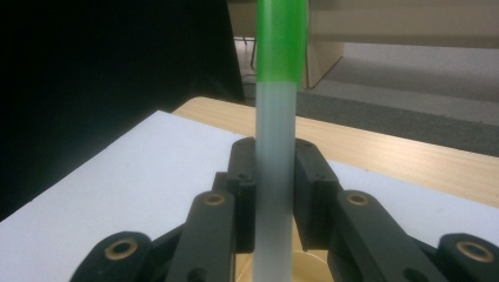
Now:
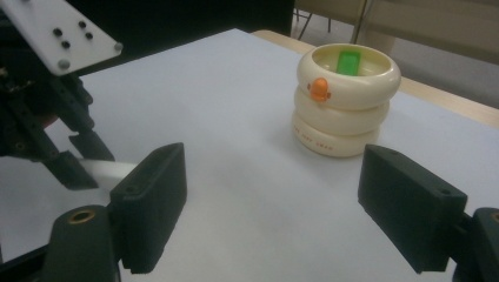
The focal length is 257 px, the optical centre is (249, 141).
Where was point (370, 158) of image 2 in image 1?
on the gripper
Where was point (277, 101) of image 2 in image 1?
hidden
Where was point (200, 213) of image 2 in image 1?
out of view
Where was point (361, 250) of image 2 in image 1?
out of view
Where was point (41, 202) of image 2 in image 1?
out of view
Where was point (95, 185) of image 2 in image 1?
out of view
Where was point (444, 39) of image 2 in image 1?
[390, 35]
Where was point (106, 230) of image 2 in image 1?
on the gripper
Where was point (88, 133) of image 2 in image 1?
out of view
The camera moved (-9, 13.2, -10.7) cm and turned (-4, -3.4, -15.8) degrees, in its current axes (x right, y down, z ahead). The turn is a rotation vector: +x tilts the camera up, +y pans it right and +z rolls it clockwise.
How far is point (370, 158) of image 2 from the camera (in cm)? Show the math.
Same point in image 1: it moves with the camera, so can't triangulate
Depth ≈ 9.2 cm
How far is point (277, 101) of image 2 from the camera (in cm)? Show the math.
Same point in image 1: hidden, so can't triangulate
Depth ≈ 38.3 cm
